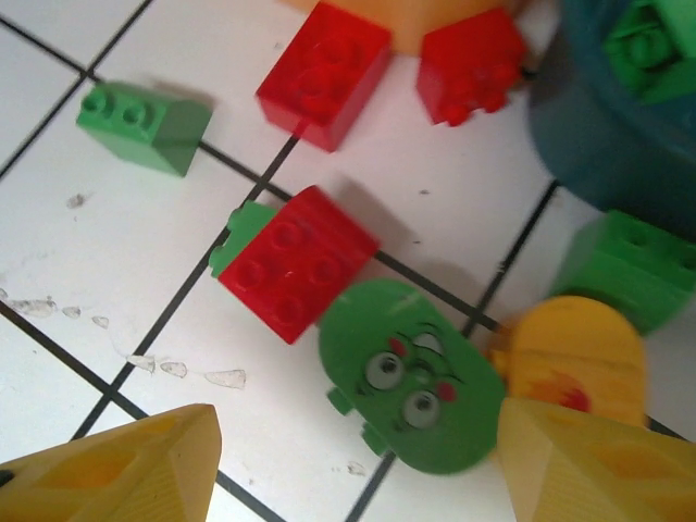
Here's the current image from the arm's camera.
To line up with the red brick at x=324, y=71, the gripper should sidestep left.
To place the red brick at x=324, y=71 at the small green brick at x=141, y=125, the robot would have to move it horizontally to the left in the image.
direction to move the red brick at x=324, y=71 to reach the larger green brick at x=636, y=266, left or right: right
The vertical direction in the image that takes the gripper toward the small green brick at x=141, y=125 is up.
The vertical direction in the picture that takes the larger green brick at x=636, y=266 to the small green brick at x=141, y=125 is up.
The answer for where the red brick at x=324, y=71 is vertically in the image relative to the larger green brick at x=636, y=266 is up.
